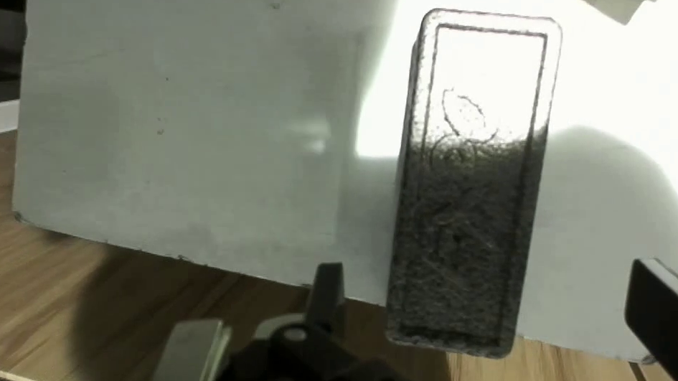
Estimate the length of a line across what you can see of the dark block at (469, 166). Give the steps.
Real span ≈ 13.0 cm
Edges: (443, 350), (492, 13)
Span in the image = √((492 − 443)² + (350 − 13)²) = 341 px
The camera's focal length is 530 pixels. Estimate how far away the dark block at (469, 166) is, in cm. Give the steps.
Distance from the camera = focal length × real span ÷ span in the image = 530 × 13.0 ÷ 341 = 20.2 cm
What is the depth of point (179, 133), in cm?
23.2
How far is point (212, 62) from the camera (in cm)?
22.5
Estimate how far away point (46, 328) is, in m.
0.427
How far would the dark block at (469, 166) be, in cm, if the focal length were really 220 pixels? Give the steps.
Distance from the camera = focal length × real span ÷ span in the image = 220 × 13.0 ÷ 341 = 8.4 cm
